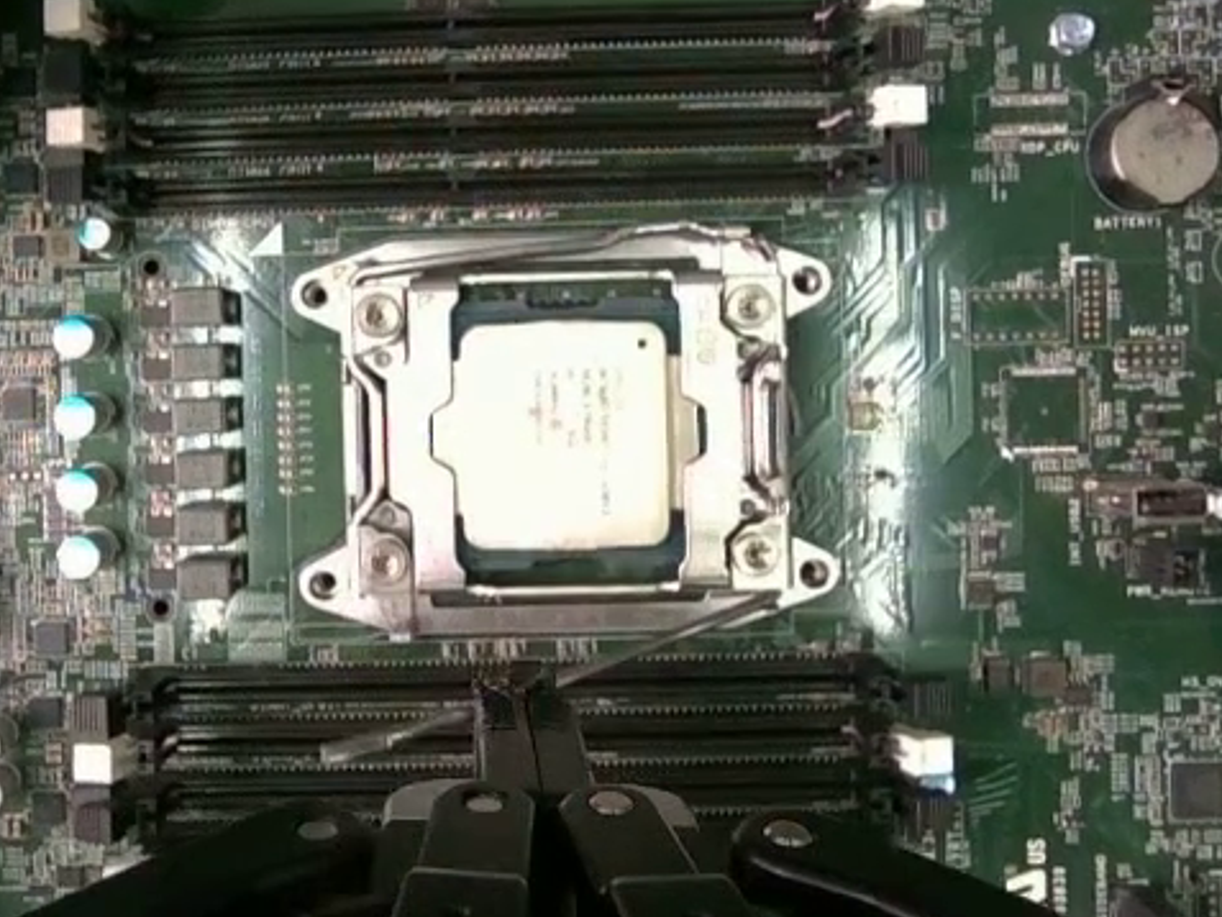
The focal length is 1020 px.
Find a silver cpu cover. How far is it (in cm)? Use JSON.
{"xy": [567, 398], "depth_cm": 18.8}
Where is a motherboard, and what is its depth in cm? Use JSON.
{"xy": [324, 347], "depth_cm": 19.6}
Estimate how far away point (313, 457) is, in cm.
19.7
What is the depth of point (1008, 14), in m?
0.194
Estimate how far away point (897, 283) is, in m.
0.195
